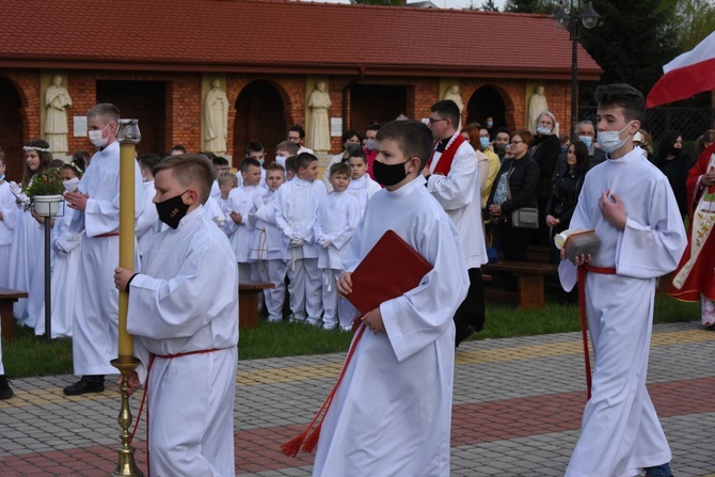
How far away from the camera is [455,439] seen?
27.7ft

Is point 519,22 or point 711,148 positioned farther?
point 519,22

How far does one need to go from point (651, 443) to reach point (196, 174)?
3005mm

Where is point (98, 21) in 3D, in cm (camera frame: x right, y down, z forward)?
(-581, -486, 2919)

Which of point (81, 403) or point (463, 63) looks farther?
point (463, 63)

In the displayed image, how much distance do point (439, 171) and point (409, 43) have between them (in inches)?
903

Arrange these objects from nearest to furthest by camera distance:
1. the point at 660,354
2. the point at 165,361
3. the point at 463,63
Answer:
the point at 165,361
the point at 660,354
the point at 463,63

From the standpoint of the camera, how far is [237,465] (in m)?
7.70

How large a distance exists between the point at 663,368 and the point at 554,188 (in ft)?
13.3

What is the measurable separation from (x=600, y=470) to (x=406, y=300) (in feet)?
5.36

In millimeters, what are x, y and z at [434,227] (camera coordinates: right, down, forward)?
(367, -51, 6172)

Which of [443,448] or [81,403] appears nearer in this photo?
[443,448]

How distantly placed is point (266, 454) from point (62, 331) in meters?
5.42

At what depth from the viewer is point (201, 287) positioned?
5.87 m

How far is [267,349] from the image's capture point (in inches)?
464

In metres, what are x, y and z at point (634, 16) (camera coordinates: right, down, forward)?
(9.89, -7.93, 46.44)

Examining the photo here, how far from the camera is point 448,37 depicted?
3431 centimetres

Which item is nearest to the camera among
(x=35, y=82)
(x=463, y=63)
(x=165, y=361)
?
(x=165, y=361)

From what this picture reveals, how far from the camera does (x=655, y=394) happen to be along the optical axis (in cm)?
1003

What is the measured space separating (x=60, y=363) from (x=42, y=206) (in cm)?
172

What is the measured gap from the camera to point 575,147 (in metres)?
14.4

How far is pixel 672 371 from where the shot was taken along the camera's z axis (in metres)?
11.0

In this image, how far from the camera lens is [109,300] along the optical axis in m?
10.1
